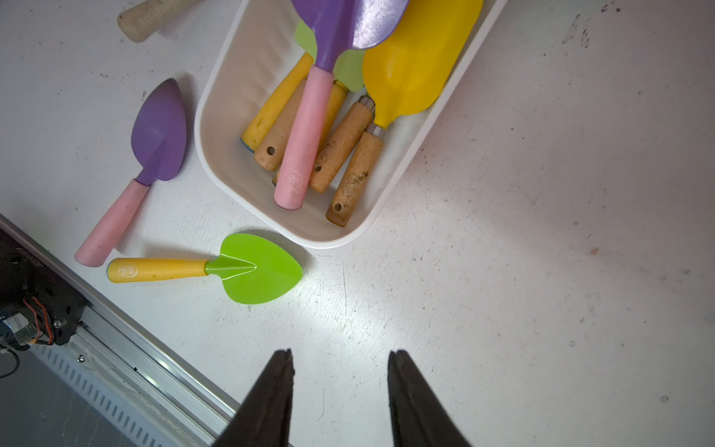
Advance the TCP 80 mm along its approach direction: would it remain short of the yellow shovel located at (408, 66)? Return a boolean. true
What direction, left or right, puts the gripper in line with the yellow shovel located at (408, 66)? Going by the photo, right.
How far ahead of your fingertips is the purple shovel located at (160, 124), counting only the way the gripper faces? 22.3 cm from the fingertips.
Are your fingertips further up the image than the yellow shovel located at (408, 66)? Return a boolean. False.
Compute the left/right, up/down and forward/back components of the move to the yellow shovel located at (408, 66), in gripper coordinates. Move the gripper 5.0 cm to the right, 10.4 cm up and 17.5 cm forward.
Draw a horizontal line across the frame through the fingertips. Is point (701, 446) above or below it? Point (701, 446) appears below the fingertips in the frame.
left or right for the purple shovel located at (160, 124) Left for the purple shovel located at (160, 124).
